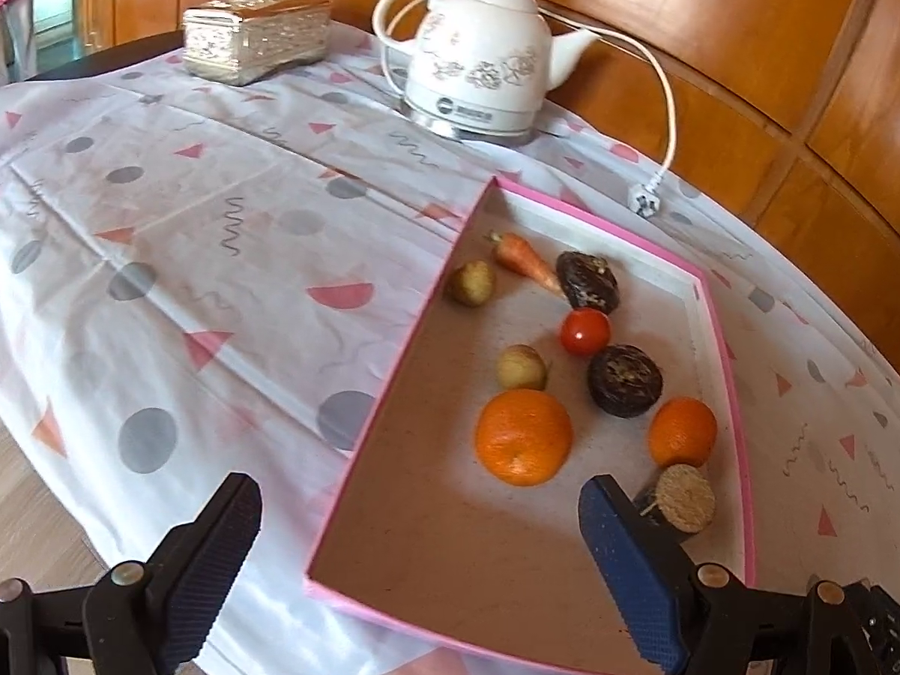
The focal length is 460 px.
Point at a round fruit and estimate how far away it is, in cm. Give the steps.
Location: (524, 430)
Endpoints: (474, 437), (572, 437)
Size in pixels = 572 - 474 = 98 px
Actual size: about 3.9 cm
Depth = focal length * actual size / size in pixels = 460 * 3.9 / 98 = 18.3 cm
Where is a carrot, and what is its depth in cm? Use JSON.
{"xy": [516, 253], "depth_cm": 28.0}
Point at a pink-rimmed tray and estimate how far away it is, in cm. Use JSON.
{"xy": [450, 555], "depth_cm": 16.7}
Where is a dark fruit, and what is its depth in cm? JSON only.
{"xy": [624, 379], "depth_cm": 22.0}
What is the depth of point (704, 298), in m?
0.292
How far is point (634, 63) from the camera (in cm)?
41.5
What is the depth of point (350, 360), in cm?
22.1
